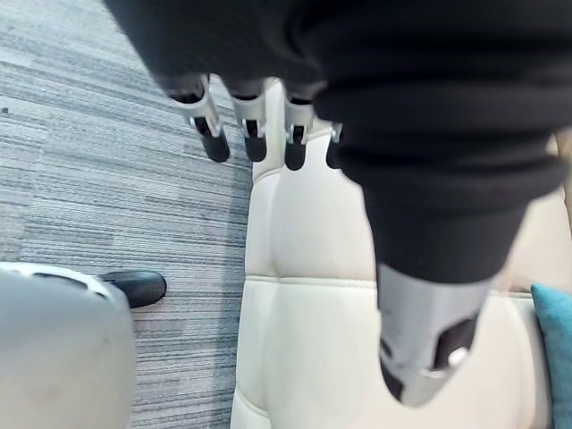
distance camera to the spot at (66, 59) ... 50.9 cm.
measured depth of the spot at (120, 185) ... 51.4 cm.
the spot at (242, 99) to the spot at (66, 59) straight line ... 59.9 cm.
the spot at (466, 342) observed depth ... 6.5 cm.
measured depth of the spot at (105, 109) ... 52.2 cm.
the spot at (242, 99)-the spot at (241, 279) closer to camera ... The spot at (242, 99).
